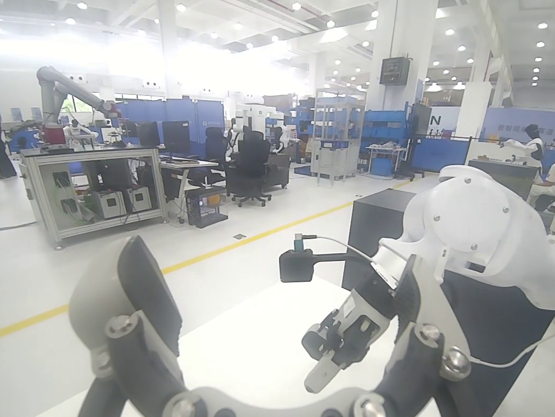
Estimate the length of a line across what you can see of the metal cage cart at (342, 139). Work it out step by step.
Physical size ~ 107.7 cm
Endpoints: (313, 136), (360, 141)
Size in the image = sqrt((360 - 313)**2 + (141 - 136)**2) = 47 px
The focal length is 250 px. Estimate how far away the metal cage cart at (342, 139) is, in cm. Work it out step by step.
Distance from the camera = focal length * physical size / size in the image = 250 * 107.7 / 47 = 572.9 cm
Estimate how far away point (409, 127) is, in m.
5.673
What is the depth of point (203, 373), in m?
0.589
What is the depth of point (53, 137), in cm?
271.7
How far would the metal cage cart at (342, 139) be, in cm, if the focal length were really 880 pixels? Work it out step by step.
Distance from the camera = focal length * physical size / size in the image = 880 * 107.7 / 47 = 2016.5 cm
